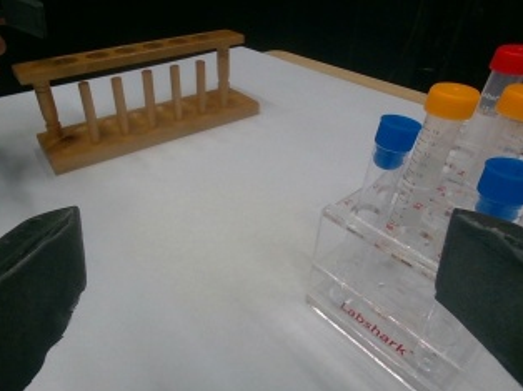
If the blue cap at [398, 128] started tipping sideways toward the red cap at [515, 60], which side of the blue cap at [398, 128], right or left as the camera sees it, would need a brace?
[a] left
[b] right
b
After the wrist spins the camera 180 degrees about its viewing axis, where does the wooden rack at [79, 145] appear, right or left?
[a] right
[b] left
a
Would you need to add to the red cap at [515, 60]'s x-coordinate to reach the centre's x?
[a] yes
[b] no
b
